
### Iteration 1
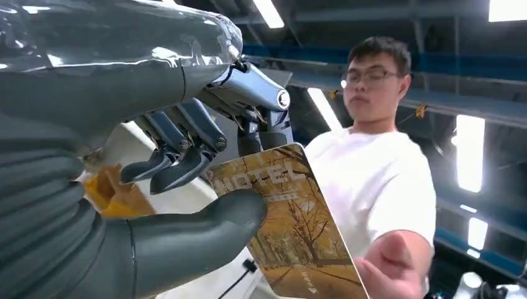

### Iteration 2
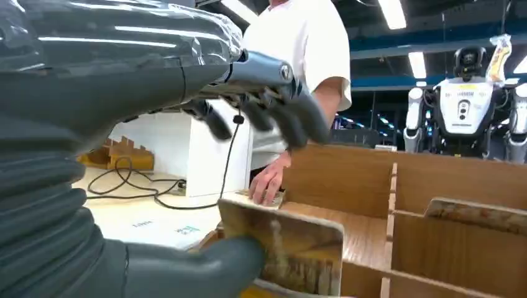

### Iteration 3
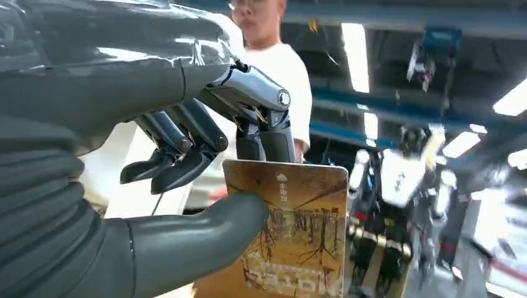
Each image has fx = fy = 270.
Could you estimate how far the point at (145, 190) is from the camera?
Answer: about 56.7 cm
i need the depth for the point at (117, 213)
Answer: about 52.3 cm
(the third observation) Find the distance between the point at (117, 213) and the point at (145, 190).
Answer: about 6.8 cm
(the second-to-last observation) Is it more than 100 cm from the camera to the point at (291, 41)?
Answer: no
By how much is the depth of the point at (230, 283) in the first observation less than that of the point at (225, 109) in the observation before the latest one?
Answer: 14.9 cm
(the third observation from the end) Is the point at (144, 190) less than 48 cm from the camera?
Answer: no
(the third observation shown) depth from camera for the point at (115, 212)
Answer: about 51.7 cm
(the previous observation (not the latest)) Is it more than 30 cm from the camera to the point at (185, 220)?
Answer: yes
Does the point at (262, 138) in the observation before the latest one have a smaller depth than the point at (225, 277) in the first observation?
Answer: no
